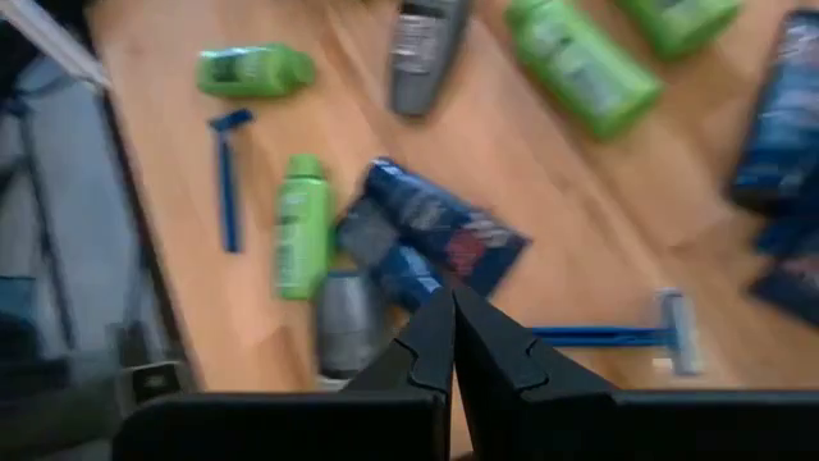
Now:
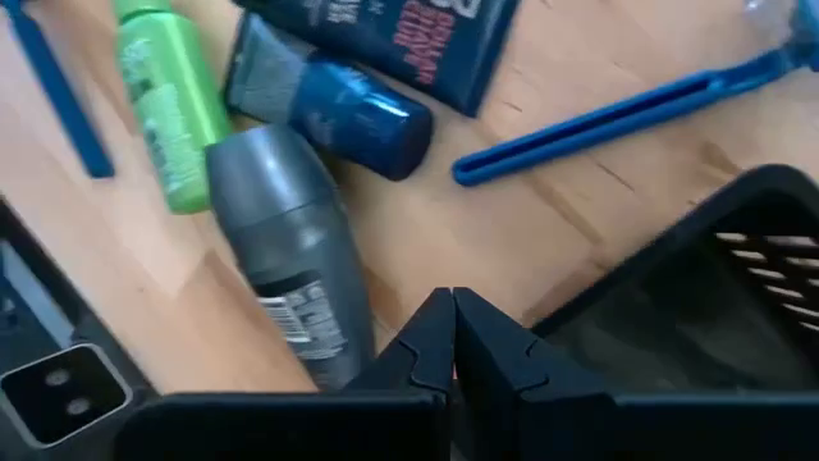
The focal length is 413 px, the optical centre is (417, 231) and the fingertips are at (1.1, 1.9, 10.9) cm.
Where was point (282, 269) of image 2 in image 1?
[343, 364]
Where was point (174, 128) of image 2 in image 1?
[299, 250]
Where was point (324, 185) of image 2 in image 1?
[380, 320]
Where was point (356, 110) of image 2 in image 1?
[413, 284]
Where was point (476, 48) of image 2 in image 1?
[493, 266]
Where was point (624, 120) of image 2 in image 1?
[568, 339]
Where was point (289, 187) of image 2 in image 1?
[360, 317]
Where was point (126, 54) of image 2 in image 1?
[285, 197]
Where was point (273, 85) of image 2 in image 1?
[368, 244]
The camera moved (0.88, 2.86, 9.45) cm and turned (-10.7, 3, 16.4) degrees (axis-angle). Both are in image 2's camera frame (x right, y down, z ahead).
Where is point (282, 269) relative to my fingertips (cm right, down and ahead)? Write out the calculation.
Match in image 1: (343, 364)
Lens distortion: small
With the camera's turn undone = (343, 364) rotated by (10.7, -3, -16.4) degrees = (353, 302)
Disparity in x = 353 - 282 = 71 px
Pixels from centre = 353 - 417 = -64 px
Depth = (focal length * move right - pixels from centre * move ahead) / disparity = (413 * 0.88 - (-64) * 9.45) / 71 = (363.44 - (-604.8)) / 71 = 968.24 / 71 = 13.6 cm
Right of the camera = (x - centre x) * depth / focal length = (282 - 417) * 13.6 / 413 = -4.4 cm
Down from the camera = (y - centre y) * depth / focal length = (269 - 231) * 13.6 / 413 = 1.3 cm
Offset = (right, down, depth) - fingertips = (-4.4, 1.3, 13.6) - (1.1, 1.9, 10.9) = (-5.5, -0.6, 2.7) cm
Would closing now pinch that exact spot? no
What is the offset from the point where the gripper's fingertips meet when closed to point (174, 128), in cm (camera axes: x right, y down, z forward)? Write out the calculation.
Match in image 1: (299, 250)
Lens distortion: small
With the camera's turn undone = (299, 250) rotated by (10.7, -3, -16.4) degrees = (275, 210)
Disparity in x = 275 - 174 = 101 px
Pixels from centre = 275 - 417 = -142 px
Depth = (focal length * move right - pixels from centre * move ahead) / disparity = (413 * 0.88 - (-142) * 9.45) / 101 = (363.44 - (-1341.9)) / 101 = 1705.34 / 101 = 16.9 cm
Right of the camera = (x - centre x) * depth / focal length = (174 - 417) * 16.9 / 413 = -9.9 cm
Down from the camera = (y - centre y) * depth / focal length = (128 - 231) * 16.9 / 413 = -4.2 cm
Offset = (right, down, depth) - fingertips = (-9.9, -4.2, 16.9) - (1.1, 1.9, 10.9) = (-11.0, -6.1, 6.0) cm
Would closing now pinch that exact spot? no
